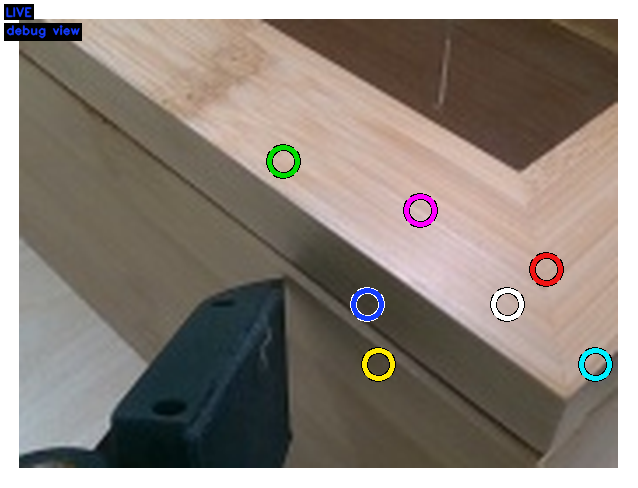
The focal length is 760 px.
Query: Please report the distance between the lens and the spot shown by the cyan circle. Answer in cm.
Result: 7.3cm
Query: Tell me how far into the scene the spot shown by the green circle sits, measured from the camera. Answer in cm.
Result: 9.6cm
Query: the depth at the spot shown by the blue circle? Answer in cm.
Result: 8.9cm
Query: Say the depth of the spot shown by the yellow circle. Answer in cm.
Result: 9.5cm
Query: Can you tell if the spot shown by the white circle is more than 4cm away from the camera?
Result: Yes
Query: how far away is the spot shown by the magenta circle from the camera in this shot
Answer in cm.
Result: 8.9cm
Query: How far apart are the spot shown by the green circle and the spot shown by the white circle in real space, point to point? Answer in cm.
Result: 3.4cm
